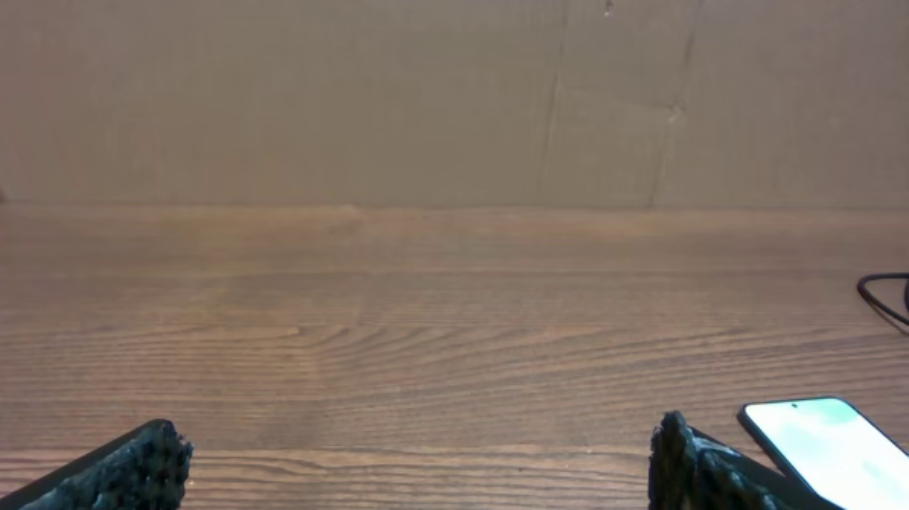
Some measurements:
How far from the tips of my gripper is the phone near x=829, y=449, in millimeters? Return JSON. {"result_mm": 324}
